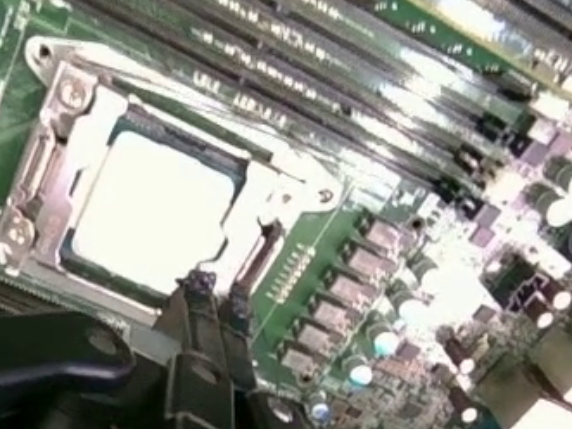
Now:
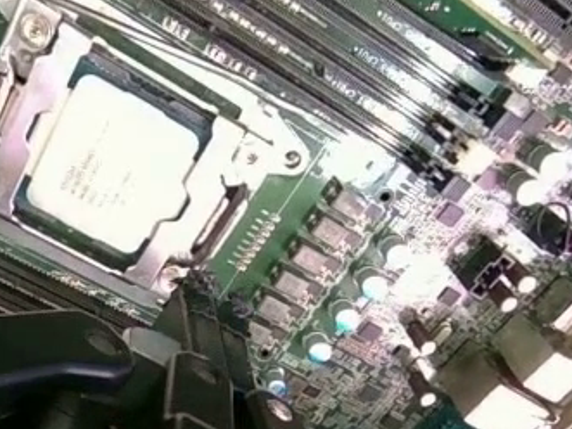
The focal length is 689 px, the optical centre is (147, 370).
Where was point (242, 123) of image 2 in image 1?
[274, 166]
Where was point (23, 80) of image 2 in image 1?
[64, 140]
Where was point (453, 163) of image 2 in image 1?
[482, 190]
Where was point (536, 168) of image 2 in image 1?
[564, 188]
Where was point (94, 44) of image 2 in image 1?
[129, 103]
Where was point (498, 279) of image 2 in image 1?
[533, 295]
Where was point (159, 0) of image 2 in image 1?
[190, 58]
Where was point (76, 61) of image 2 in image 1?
[114, 120]
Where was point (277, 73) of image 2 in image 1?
[306, 117]
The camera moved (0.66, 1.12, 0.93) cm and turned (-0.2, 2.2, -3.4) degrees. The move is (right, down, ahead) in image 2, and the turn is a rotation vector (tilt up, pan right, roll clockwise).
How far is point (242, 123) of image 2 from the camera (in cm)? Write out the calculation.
In image 1: (274, 166)
Lens distortion: small
With the camera's turn undone = (274, 166) rotated by (0.2, -2.2, 3.4) degrees = (259, 172)
Disparity in y = 172 - 123 = 49 px
Pixels from centre = 172 - 370 = -198 px
Depth = (focal length * move down - pixels from centre * move ahead) / disparity = (689 * 1.12 - (-198) * 0.93) / 49 = (771.68 - (-184.14)) / 49 = 955.82 / 49 = 19.5 cm
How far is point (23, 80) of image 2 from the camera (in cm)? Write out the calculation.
In image 1: (64, 140)
Lens distortion: small
With the camera's turn undone = (64, 140) rotated by (0.2, -2.2, 3.4) degrees = (51, 131)
Disparity in y = 131 - 80 = 51 px
Pixels from centre = 131 - 370 = -239 px
Depth = (focal length * move down - pixels from centre * move ahead) / disparity = (689 * 1.12 - (-239) * 0.93) / 51 = (771.68 - (-222.27)) / 51 = 993.95 / 51 = 19.5 cm
